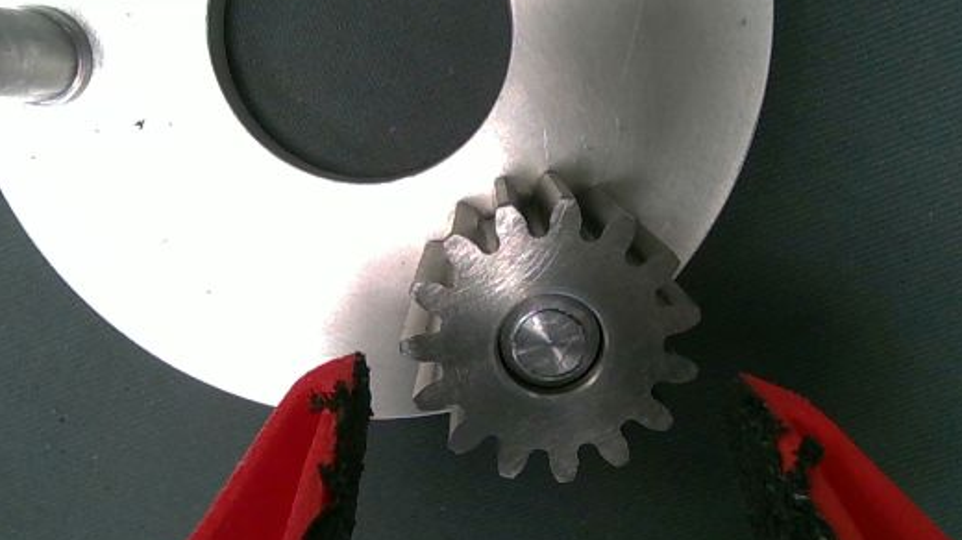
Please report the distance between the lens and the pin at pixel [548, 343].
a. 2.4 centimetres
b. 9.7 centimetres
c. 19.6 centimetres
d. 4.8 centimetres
b

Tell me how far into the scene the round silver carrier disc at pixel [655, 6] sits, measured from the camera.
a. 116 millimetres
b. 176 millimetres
a

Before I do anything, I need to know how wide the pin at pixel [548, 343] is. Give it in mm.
14 millimetres

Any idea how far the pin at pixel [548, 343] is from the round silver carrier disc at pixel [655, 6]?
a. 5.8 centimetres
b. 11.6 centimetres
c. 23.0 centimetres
a

